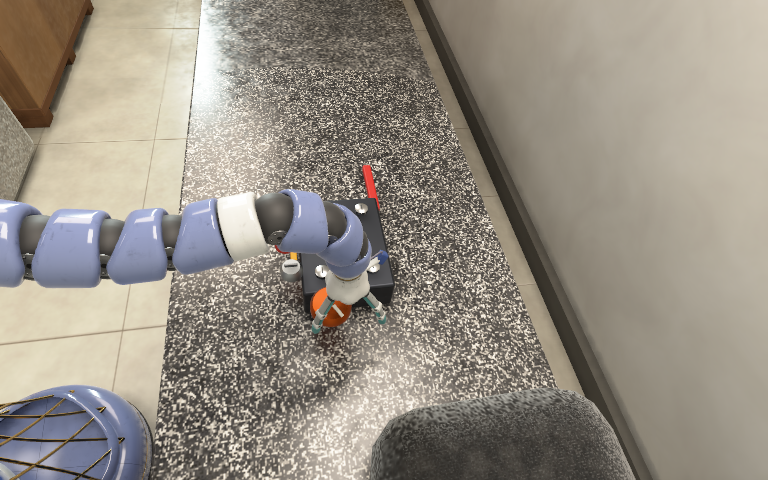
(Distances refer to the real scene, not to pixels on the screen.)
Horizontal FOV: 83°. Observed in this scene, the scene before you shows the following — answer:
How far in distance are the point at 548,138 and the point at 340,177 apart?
1241 mm

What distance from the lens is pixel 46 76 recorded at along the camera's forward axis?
246.9 cm

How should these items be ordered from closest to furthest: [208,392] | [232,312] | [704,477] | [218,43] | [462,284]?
[208,392]
[232,312]
[462,284]
[704,477]
[218,43]

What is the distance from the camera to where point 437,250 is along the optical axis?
122.9cm

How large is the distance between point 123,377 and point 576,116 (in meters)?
2.187

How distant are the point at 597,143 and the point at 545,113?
41.5 centimetres

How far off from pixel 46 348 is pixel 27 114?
141.3cm

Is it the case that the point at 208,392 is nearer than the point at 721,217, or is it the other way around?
the point at 208,392

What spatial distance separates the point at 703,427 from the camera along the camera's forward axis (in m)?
1.405

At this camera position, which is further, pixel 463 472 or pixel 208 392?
pixel 208 392

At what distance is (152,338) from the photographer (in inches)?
73.20

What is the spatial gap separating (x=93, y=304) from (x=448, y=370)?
1.688 meters

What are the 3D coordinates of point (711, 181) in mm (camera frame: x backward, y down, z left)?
(-1306, -176, -984)

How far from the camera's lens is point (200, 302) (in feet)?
3.480

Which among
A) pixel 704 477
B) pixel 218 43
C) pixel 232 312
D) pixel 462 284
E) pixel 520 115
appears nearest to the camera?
pixel 232 312

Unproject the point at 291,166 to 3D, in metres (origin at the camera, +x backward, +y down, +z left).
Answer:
(-1.355, -0.229, 0.288)

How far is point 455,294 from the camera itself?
1152mm

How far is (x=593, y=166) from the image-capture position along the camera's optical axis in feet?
5.946

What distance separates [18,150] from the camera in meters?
2.206

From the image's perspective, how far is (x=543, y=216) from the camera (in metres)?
2.211

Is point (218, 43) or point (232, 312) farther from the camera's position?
point (218, 43)

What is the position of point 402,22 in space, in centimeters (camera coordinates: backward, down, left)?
(-193.3, -96.7, -8.2)

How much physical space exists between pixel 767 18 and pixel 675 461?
1.409 m
